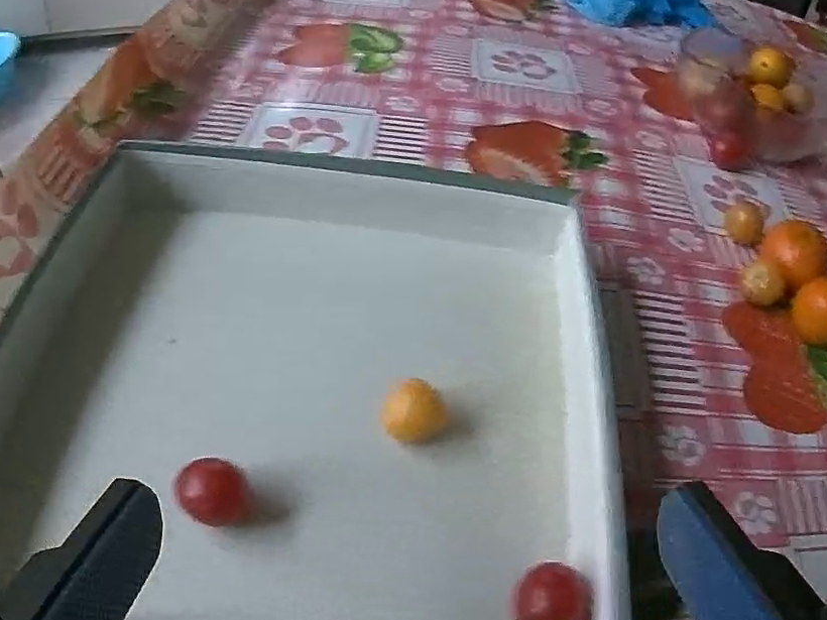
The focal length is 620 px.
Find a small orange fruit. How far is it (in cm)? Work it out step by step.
Position in the image: (414, 411)
Edges: (383, 428), (443, 398)
Span in the image = √((443 − 383)² + (428 − 398)²) = 67 px
True span ≈ 2.2 cm
Depth = focal length × true span ÷ span in the image = 620 × 2.2 ÷ 67 = 20.4 cm
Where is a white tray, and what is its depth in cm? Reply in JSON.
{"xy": [303, 263], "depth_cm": 26.3}
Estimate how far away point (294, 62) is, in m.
0.39
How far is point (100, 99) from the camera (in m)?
0.30
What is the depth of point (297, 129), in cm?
33.6
